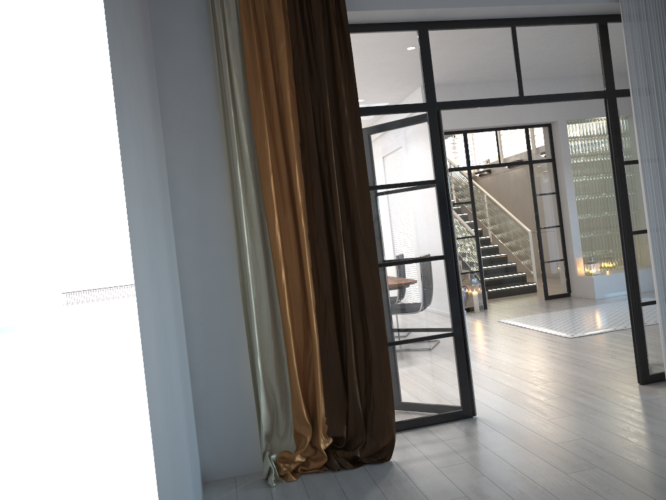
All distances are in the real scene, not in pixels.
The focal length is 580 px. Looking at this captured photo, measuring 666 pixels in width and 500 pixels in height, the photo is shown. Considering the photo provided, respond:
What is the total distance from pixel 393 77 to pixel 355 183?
0.93 metres

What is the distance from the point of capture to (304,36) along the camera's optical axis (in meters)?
3.47

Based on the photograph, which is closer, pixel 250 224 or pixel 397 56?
pixel 250 224

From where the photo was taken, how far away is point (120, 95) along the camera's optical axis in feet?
5.42

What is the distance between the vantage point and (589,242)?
8.94 meters

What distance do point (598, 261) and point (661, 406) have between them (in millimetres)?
5693

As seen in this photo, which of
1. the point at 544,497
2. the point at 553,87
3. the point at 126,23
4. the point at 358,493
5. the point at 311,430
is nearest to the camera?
the point at 126,23

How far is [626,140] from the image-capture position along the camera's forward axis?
4220 mm

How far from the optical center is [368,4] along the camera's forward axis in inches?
142

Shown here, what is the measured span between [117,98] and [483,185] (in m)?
13.5

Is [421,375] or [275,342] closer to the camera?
[275,342]

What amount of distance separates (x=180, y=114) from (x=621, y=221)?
3.15 meters

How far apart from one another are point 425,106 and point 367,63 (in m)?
0.49

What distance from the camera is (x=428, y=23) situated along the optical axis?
3.92 metres

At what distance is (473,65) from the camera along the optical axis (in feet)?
13.1

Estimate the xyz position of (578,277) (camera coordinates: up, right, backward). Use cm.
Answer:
(-65, 371, -872)

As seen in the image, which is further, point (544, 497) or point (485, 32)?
point (485, 32)

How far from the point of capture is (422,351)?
12.6 feet

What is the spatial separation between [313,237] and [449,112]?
563cm

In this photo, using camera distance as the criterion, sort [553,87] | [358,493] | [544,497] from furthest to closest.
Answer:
[553,87], [358,493], [544,497]

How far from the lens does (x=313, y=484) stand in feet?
10.2

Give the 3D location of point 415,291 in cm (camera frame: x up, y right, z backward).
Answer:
(-38, 55, -385)

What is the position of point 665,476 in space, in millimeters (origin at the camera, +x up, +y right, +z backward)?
(-1152, 1582, -2747)
